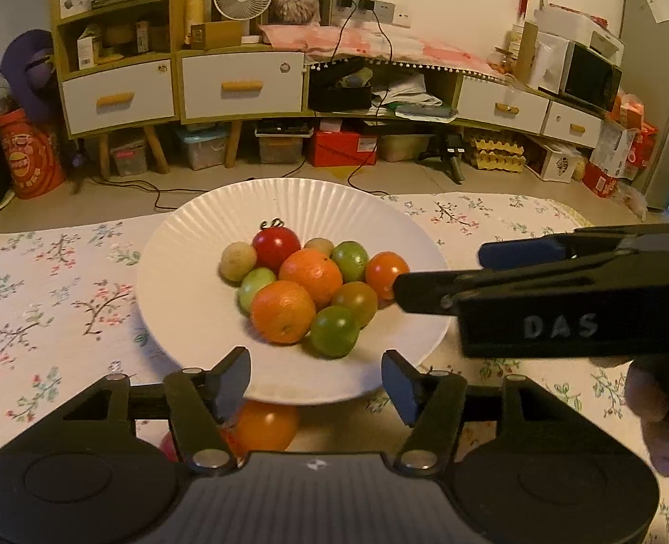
- More than 0.1 m between the camera and the floral tablecloth at 43,310?
(a) No (b) Yes
- b
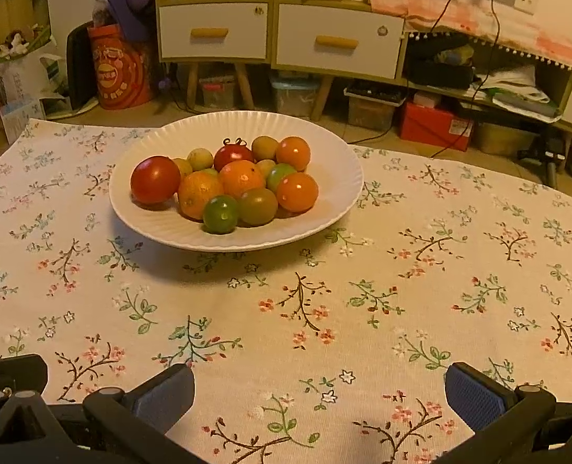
- More than 0.4 m between the camera and the point at 443,389?
(a) Yes (b) No
- b
